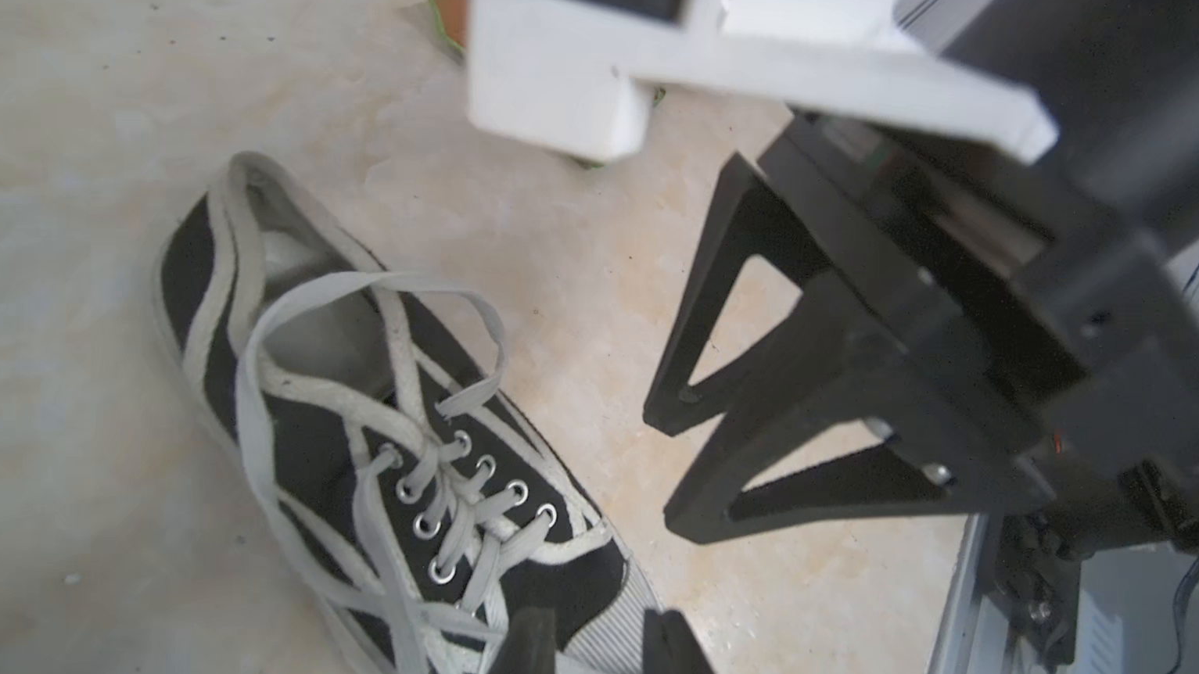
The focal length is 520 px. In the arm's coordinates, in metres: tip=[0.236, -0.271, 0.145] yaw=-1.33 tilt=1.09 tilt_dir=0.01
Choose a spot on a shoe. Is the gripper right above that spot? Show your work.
Shoe: pixel (438, 523)
Where the gripper would land: (447, 655)
Gap right in the picture ≈ -0.018 m
Gap up in the picture ≈ 0.030 m
Picture right, in the arm's axes = (cos(yaw), sin(yaw)) = (cos(-1.33), sin(-1.33)) = (0.238, -0.971)
Picture up, in the arm's axes = (-sin(yaw), cos(yaw)) = (0.971, 0.238)
Move = gap right · picture right + gap up · picture up = -0.018 · (0.238, -0.971) + 0.030 · (0.971, 0.238) = (0.025, 0.025) m
Goal = tip + move = (0.236, -0.271) + (0.025, 0.025) = (0.261, -0.246) m
Length of the move = √(0.025² + 0.025²) = 0.035 m
Lined up (within 0.02 m)? 0.035 ≥ 0.02, so no
